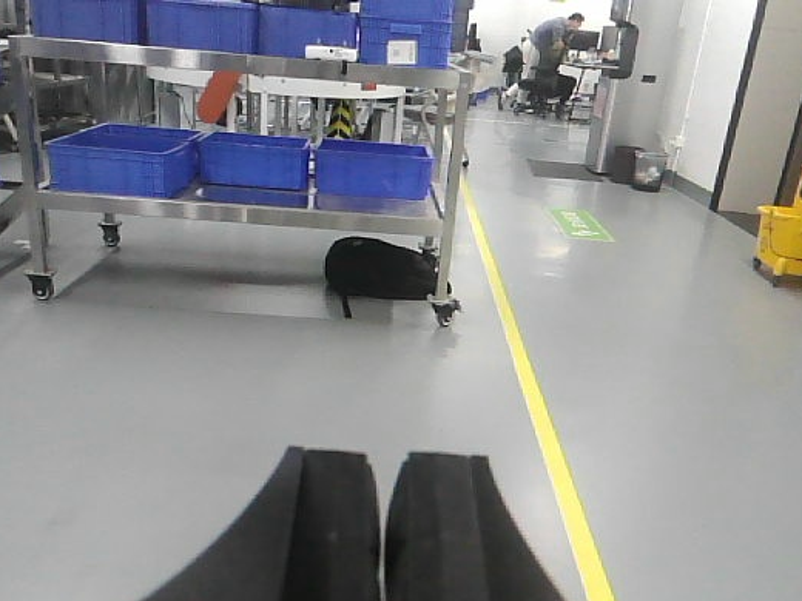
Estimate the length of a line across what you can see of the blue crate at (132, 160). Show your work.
True size ≈ 50.2 cm
Endpoints: (47, 153), (196, 166)
Apparent size = sqrt((196 - 47)^2 + (166 - 153)^2) = 150 px
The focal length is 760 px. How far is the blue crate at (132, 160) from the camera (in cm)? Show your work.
Depth = focal length * true size / apparent size = 760 * 50.2 / 150 = 254.3 cm
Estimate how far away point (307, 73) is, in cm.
239.9
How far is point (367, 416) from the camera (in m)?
2.035
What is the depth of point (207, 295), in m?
2.813
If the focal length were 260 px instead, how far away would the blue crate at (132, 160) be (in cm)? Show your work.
Depth = focal length * true size / apparent size = 260 * 50.2 / 150 = 87.0 cm
